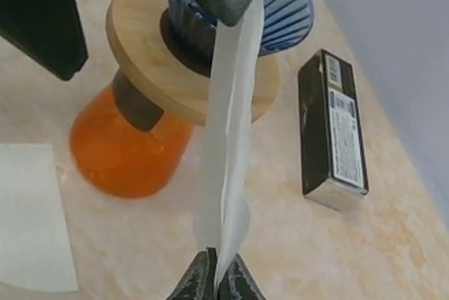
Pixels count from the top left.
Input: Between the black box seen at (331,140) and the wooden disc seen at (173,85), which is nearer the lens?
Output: wooden disc
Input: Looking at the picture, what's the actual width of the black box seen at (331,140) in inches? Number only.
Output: 2.5
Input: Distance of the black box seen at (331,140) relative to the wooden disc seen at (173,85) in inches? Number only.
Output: 10.5
